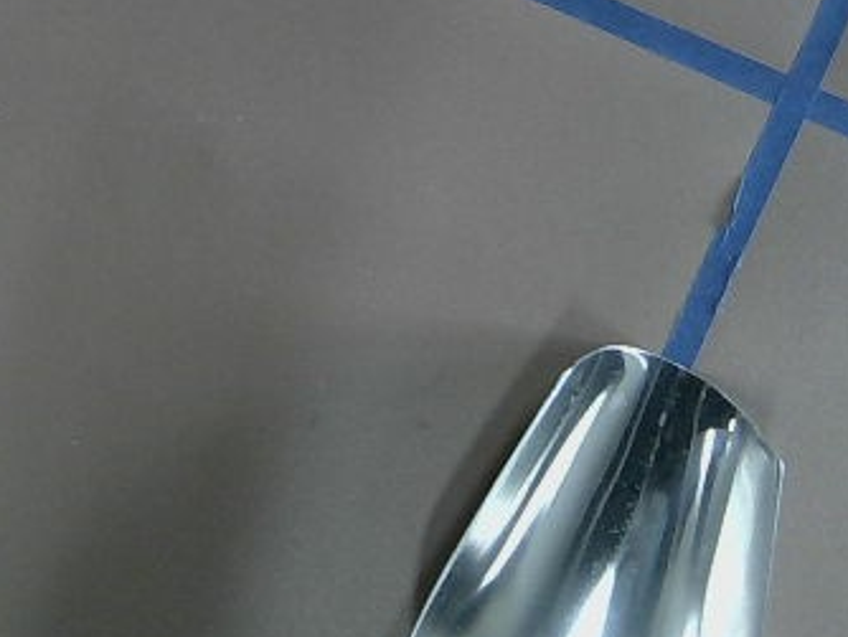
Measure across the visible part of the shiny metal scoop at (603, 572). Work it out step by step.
True size ≈ 9.1 cm
Edge pixels: (456, 550), (762, 597)
Size in the image = sqrt((762 - 456)^2 + (597 - 550)^2) = 310 px
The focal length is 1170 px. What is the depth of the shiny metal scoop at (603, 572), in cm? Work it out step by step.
Distance from the camera = focal length * true size / size in the image = 1170 * 9.1 / 310 = 34.3 cm
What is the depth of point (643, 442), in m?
0.342
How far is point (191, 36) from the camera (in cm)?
36.2
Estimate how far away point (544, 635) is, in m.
0.330
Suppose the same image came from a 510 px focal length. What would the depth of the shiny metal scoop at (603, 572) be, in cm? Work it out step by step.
Distance from the camera = focal length * true size / size in the image = 510 * 9.1 / 310 = 15.0 cm
